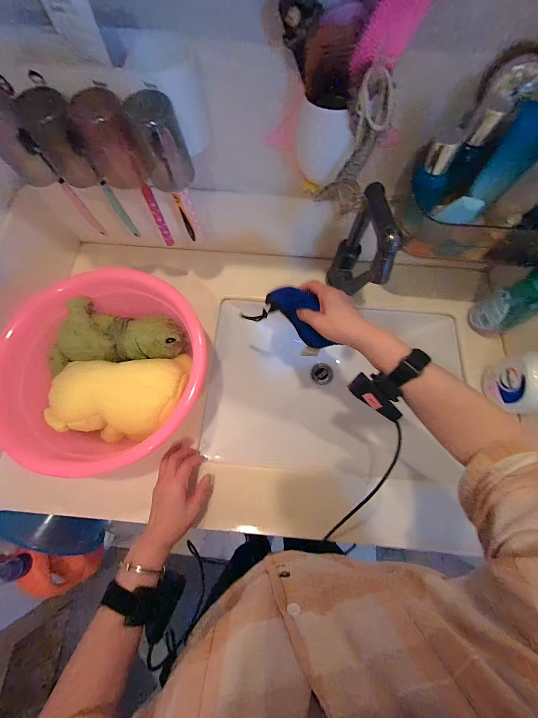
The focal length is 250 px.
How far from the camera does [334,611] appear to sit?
21.9 cm

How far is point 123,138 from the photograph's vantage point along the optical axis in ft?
1.104

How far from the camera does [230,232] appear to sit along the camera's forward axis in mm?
563

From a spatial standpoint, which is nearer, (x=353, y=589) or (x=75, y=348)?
(x=353, y=589)

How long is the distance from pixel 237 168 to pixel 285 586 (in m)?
0.617

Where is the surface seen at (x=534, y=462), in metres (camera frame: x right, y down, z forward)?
(0.244, 0.095, 0.233)

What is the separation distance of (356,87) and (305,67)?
6.9cm

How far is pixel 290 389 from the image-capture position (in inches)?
29.19

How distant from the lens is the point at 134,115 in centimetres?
31.1

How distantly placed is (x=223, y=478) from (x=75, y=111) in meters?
0.575

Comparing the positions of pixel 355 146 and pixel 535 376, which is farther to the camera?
pixel 535 376

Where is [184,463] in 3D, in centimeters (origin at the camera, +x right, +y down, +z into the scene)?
(-14.2, 17.7, 43.0)

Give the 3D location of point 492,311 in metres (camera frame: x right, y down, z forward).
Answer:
(0.458, -0.097, 0.521)

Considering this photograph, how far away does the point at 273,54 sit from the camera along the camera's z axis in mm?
336

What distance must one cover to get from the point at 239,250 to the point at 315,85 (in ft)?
1.035

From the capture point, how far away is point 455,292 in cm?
57.3

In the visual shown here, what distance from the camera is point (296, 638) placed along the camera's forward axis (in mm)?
204

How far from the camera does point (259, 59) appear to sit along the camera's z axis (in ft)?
1.124

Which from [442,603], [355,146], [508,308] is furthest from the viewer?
[508,308]

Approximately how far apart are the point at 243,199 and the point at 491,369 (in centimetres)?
60.6

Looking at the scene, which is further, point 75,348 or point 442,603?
point 75,348

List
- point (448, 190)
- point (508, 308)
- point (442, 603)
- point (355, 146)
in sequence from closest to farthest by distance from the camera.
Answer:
point (442, 603), point (355, 146), point (448, 190), point (508, 308)

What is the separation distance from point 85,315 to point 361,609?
54.3 cm
